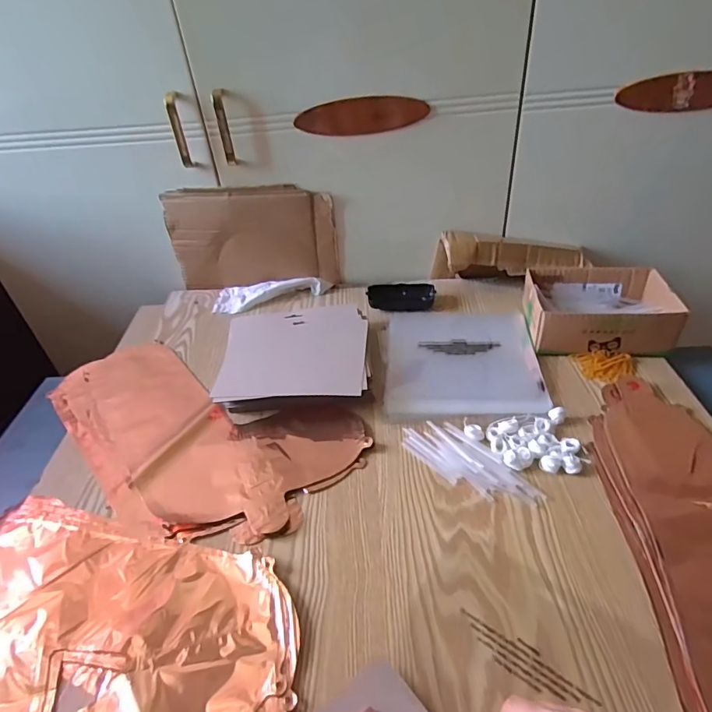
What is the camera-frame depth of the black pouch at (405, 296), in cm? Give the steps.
Opposite edges: (366, 294), (436, 294)
Real size parallel to the image plane ~ 11.5 cm
Size in the image = 436 - 366 = 70 px
Focal length ~ 470 px
Distance from the camera = focal length * real size / size in the image = 470 * 11.5 / 70 = 77.2 cm
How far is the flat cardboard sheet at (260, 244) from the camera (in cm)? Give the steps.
Opposite edges: (170, 240), (337, 234)
Real size parallel to the image plane ~ 28.0 cm
Size in the image = sqrt((337 - 170)**2 + (240 - 234)**2) = 167 px
Distance from the camera = focal length * real size / size in the image = 470 * 28.0 / 167 = 78.8 cm
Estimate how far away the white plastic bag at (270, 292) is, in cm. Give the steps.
Opposite edges: (214, 304), (333, 285)
Real size parallel to the image plane ~ 20.9 cm
Size in the image = sqrt((333 - 214)**2 + (304 - 285)**2) = 121 px
Distance from the camera = focal length * real size / size in the image = 470 * 20.9 / 121 = 81.2 cm
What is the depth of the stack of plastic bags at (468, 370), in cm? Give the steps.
Opposite edges: (384, 398), (551, 399)
Real size parallel to the image plane ~ 23.5 cm
Size in the image = sqrt((551 - 384)**2 + (399 - 398)**2) = 167 px
Distance from the camera = focal length * real size / size in the image = 470 * 23.5 / 167 = 66.1 cm
